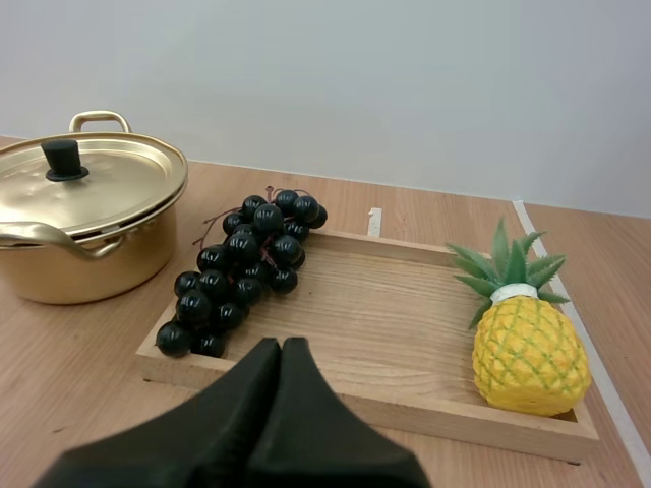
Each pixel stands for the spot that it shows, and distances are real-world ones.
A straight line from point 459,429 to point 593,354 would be 5 inches long.
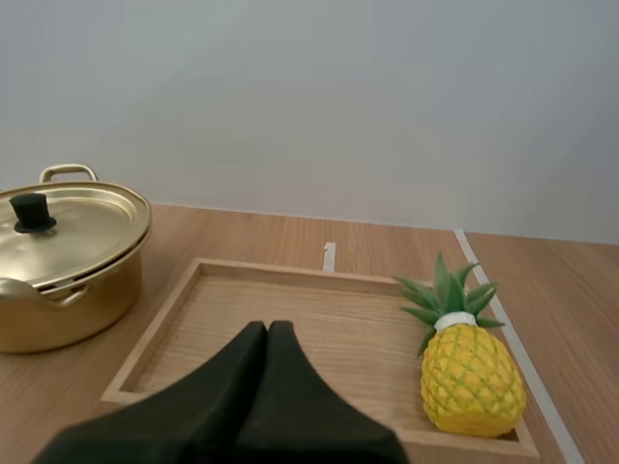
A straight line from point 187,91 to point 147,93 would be 2 inches long.
